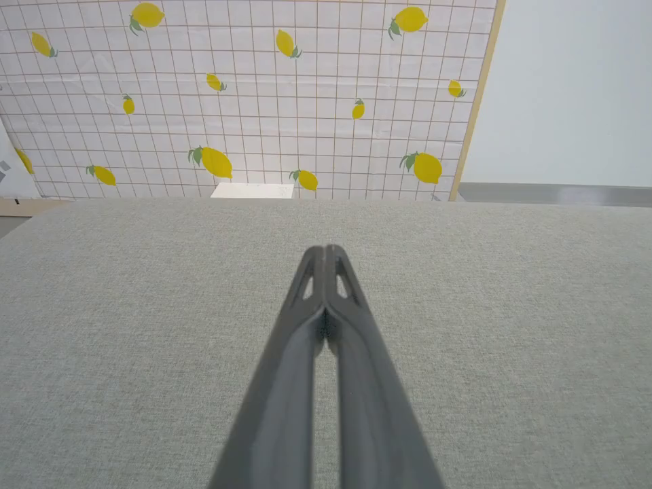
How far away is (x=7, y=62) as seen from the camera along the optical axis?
0.723 metres

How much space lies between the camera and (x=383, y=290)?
283 mm

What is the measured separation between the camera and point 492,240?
0.354 m

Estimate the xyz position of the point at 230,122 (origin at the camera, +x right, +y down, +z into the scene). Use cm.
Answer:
(-24.4, -31.4, 82.5)

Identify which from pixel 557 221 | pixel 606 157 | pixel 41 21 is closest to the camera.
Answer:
pixel 557 221

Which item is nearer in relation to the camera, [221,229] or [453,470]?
[453,470]

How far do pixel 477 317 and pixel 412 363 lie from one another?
0.073 meters

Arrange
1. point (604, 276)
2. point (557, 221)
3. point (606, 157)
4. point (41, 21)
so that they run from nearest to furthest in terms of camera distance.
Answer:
point (604, 276)
point (557, 221)
point (41, 21)
point (606, 157)

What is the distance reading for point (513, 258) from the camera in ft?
1.073

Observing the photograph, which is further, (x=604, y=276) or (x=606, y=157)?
(x=606, y=157)

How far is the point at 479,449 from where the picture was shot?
0.188 m

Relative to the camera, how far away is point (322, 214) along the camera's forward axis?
390 mm

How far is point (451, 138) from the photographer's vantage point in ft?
2.805

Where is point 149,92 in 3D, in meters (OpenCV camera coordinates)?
(-0.436, -0.375, 0.777)

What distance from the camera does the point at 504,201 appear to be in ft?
3.790

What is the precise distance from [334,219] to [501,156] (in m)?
0.904

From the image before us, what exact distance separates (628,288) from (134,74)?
0.971 metres

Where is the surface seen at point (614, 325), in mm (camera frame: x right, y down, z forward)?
(225, 63, 260)

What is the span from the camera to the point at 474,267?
0.311m

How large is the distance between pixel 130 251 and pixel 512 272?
0.367m

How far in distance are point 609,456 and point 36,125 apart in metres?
1.206

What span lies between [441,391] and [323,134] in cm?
74.4

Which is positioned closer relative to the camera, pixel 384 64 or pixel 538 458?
pixel 538 458
